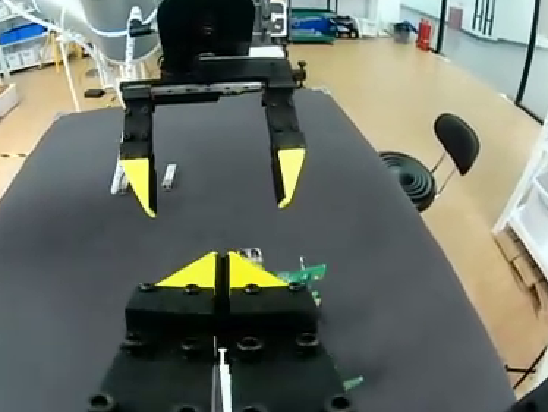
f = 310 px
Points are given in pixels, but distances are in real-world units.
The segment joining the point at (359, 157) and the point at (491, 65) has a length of 354 cm.
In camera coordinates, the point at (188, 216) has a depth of 41 cm.
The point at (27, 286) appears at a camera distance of 30 cm.
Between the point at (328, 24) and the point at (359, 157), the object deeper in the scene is the point at (328, 24).
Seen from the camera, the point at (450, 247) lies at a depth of 128 cm.
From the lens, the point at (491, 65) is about 267 cm away.
